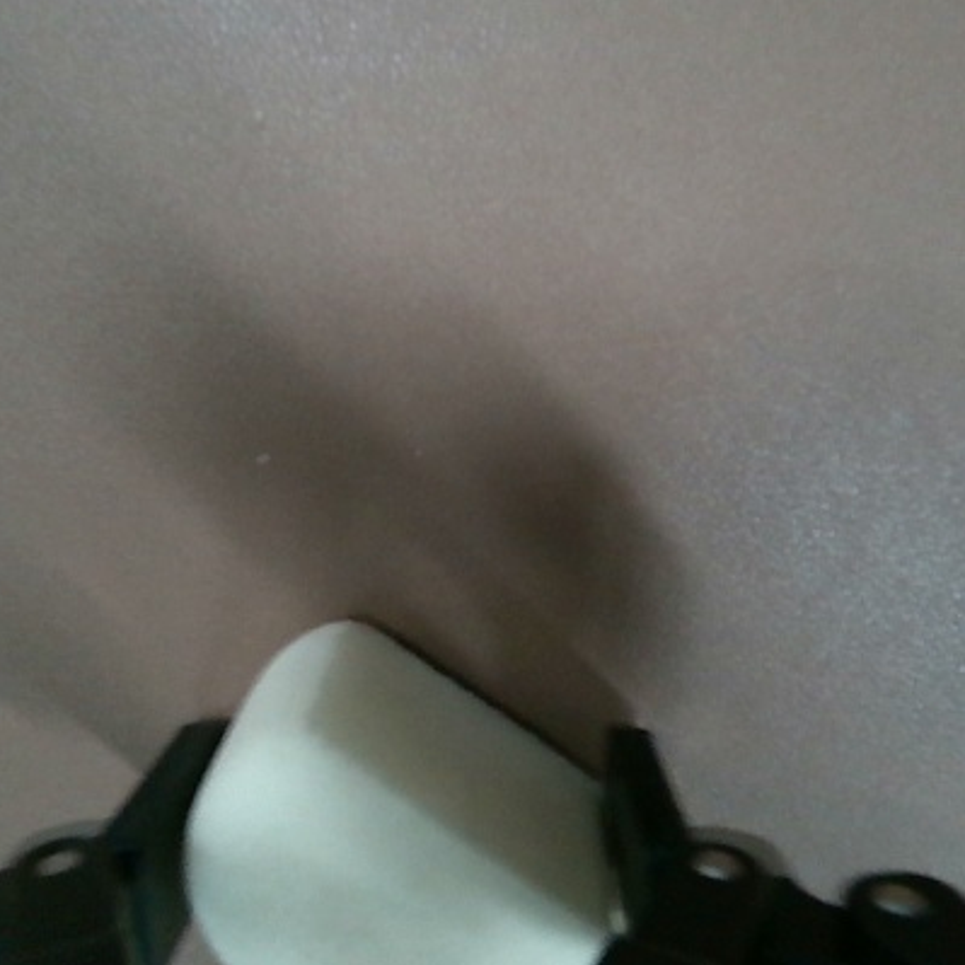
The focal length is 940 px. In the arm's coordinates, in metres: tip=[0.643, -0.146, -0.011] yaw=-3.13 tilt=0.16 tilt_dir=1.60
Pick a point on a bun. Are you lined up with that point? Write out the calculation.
Bun: at (405, 840)
Where the gripper would land: (413, 804)
Error right in the picture ≈ 0.002 m
Error up in the picture ≈ 0.028 m (measured parallel to the ground, though from here the point appears below the landing spot)
Picture right, in the arm's axes = (cos(yaw), sin(yaw)) = (cos(-3.13), sin(-3.13)) = (-1.000, -0.012)
Picture up, in the arm's axes = (-sin(yaw), cos(yaw)) = (0.012, -1.000)
Move = error right × picture right + error up × picture up = 0.002 × (-1.000, -0.012) + 0.028 × (0.012, -1.000) = (-0.002, -0.028) m
Goal = tip + move = (0.643, -0.146) + (-0.002, -0.028) = (0.641, -0.174) m
Length of the move = √((-0.002)² + (-0.028)²) = 0.028 m
Lined up (within 0.02 m)? 0.028 ≥ 0.02, so no
